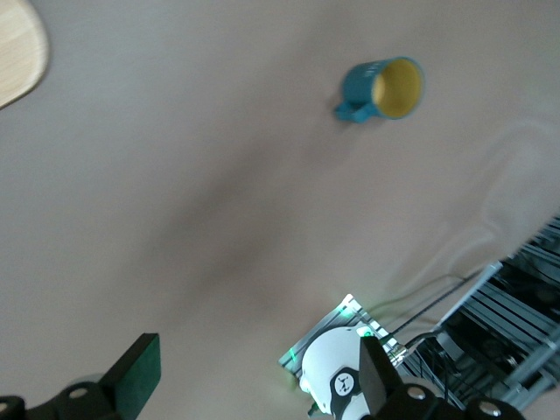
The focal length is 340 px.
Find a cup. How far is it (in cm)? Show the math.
Pixel: (386, 87)
Edge pixels: (342, 93), (422, 85)
Size in the image = √((422 − 342)² + (93 − 85)²) = 80 px
True size ≈ 11.4 cm
Distance = focal length × true size ÷ size in the image = 340 × 11.4 ÷ 80 = 48.5 cm
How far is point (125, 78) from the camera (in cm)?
43.4
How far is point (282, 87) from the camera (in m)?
0.502
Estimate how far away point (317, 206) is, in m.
0.584
